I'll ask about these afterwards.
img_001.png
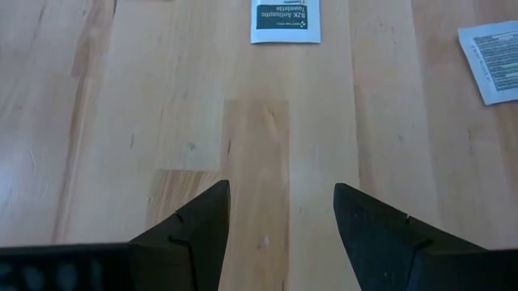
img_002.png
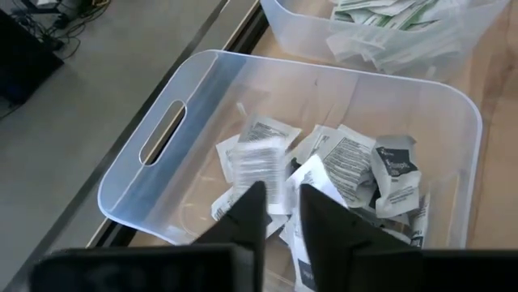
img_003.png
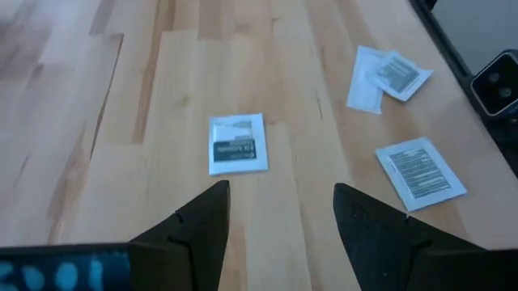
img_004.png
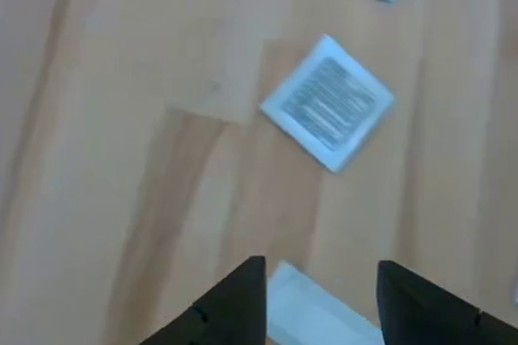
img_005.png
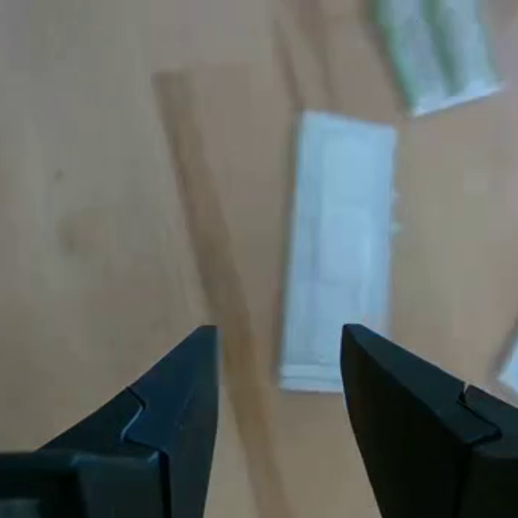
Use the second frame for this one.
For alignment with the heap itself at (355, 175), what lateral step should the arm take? That's 51 millimeters to the right.
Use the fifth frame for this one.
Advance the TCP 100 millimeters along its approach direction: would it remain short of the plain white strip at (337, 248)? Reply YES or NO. NO
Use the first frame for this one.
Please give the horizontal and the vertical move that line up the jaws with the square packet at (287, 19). 8 millimeters to the right and 78 millimeters up to line up with the square packet at (287, 19).
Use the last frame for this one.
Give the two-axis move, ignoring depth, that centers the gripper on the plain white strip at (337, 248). Shift 20 millimeters to the right and 6 millimeters up.
